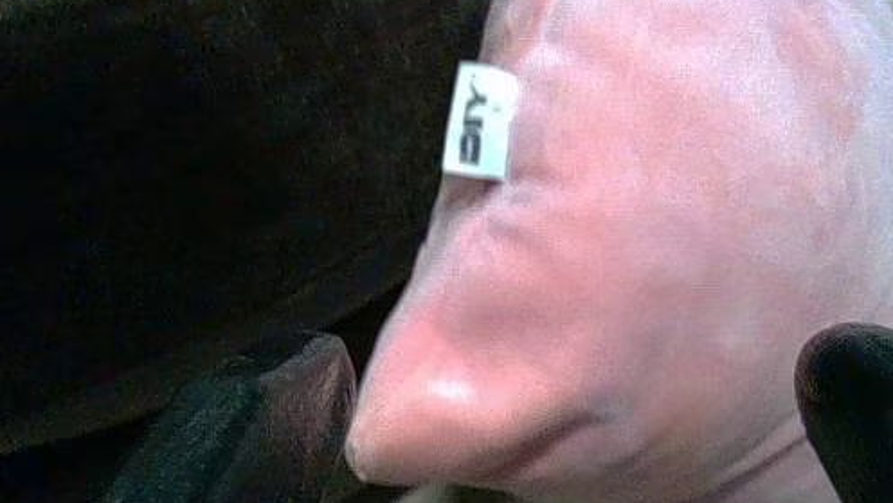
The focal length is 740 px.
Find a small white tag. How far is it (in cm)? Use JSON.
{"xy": [476, 150], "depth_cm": 18.1}
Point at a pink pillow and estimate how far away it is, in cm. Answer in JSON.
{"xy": [721, 193], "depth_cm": 17.2}
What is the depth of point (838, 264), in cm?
18.6
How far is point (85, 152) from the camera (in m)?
0.201
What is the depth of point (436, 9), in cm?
23.4
